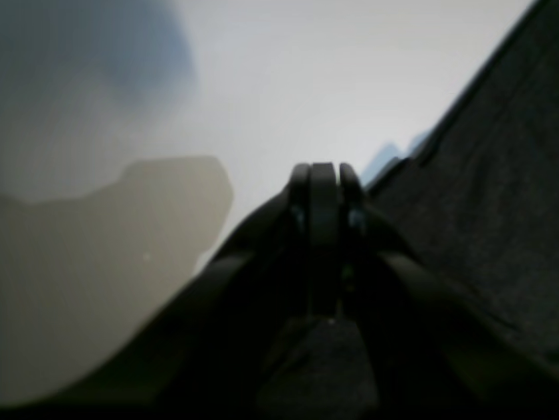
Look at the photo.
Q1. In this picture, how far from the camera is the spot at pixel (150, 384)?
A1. 52 millimetres from the camera.

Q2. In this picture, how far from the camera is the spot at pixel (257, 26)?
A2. 172 millimetres from the camera.

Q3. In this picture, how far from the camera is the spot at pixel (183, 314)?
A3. 66 millimetres from the camera.

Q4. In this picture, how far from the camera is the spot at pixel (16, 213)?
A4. 162 millimetres from the camera.

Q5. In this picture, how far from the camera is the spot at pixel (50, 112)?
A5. 162 millimetres from the camera.

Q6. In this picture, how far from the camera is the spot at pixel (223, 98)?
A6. 171 millimetres from the camera.

